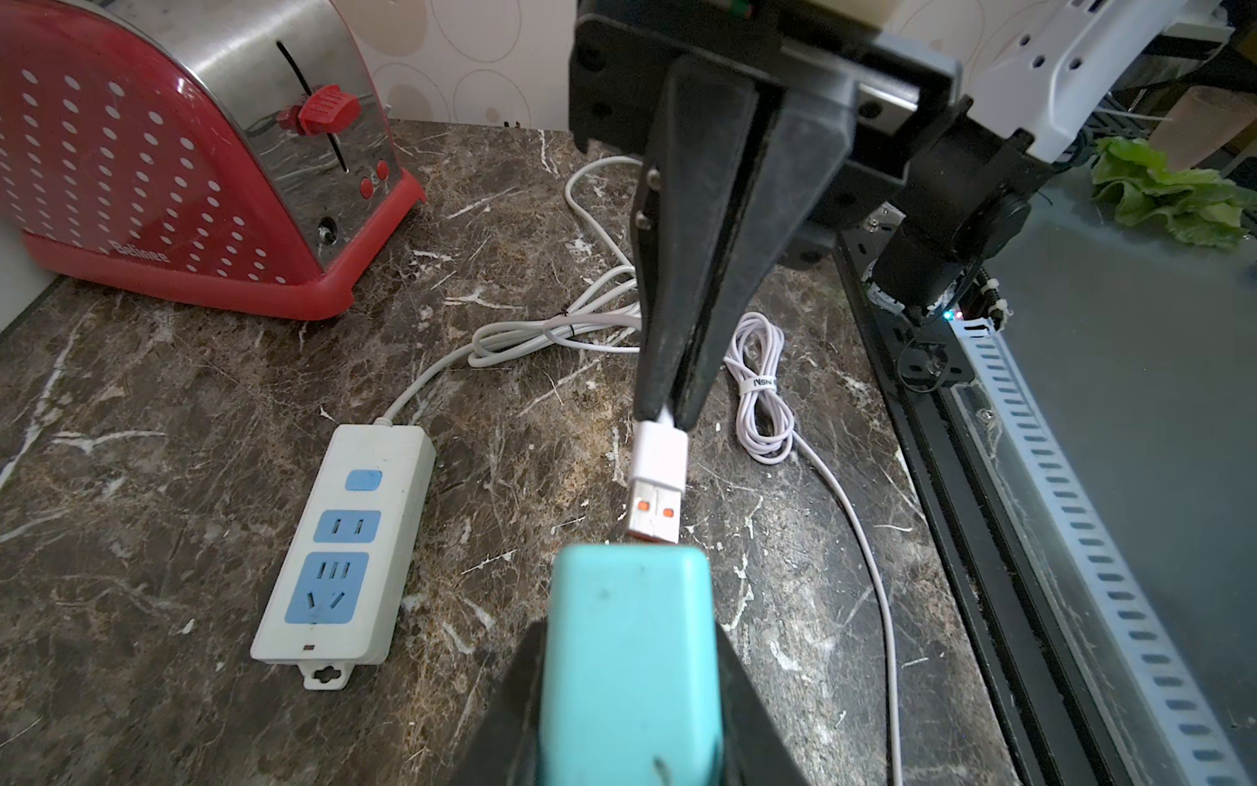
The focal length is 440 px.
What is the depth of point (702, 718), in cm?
6.3
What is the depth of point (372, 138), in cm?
37.0
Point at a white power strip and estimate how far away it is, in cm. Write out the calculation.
Position in the image: (329, 617)
Edges: (296, 532), (406, 574)
Size in the image = sqrt((406 - 296)^2 + (574 - 532)^2) = 118 px
True size ≈ 6.5 cm
Distance from the camera = focal length * true size / size in the image = 440 * 6.5 / 118 = 24.2 cm
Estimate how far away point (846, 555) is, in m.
0.30
